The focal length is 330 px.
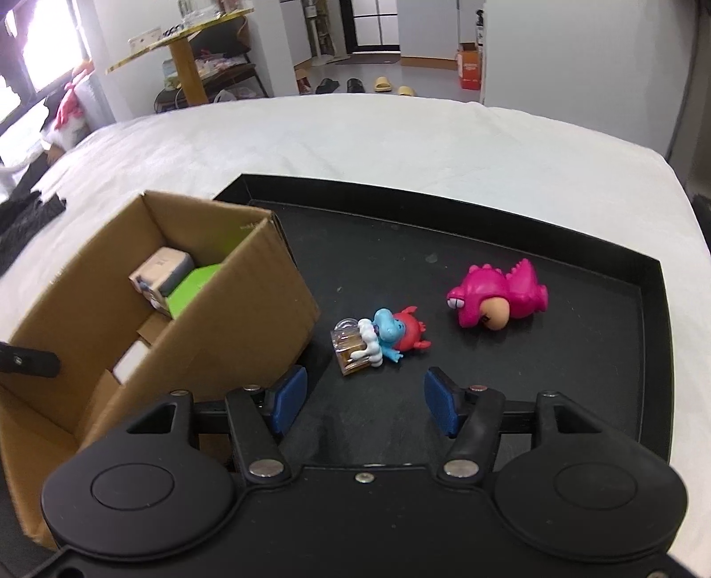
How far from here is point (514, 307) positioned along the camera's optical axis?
195mm

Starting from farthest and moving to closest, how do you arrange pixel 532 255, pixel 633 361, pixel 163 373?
pixel 532 255 → pixel 633 361 → pixel 163 373

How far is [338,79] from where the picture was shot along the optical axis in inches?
81.50

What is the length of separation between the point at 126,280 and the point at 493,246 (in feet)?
0.984

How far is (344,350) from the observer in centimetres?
19.8

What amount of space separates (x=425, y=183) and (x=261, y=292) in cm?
25.0

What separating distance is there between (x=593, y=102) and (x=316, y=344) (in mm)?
1515

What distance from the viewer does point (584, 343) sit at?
0.193 metres

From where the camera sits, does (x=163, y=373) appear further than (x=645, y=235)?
No

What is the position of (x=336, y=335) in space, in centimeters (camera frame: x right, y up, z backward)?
(-1.8, -2.5, -20.5)

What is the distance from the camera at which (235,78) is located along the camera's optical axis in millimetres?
1290

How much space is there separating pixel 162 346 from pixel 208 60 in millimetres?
1806

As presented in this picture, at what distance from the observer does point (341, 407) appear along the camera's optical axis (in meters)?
0.192

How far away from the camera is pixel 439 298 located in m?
0.233

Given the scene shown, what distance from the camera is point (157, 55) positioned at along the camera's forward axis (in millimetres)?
1169

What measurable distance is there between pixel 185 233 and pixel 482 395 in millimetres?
217

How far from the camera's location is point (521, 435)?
0.157 meters

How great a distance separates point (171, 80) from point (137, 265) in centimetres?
165.2

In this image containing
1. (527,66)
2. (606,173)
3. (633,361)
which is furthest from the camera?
(527,66)

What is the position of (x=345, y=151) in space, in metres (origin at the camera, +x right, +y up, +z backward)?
(-0.026, 0.187, -0.405)

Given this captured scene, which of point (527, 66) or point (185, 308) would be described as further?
point (527, 66)

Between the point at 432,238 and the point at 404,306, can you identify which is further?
the point at 432,238

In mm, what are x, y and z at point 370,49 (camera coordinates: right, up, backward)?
(50, 2358, -2560)
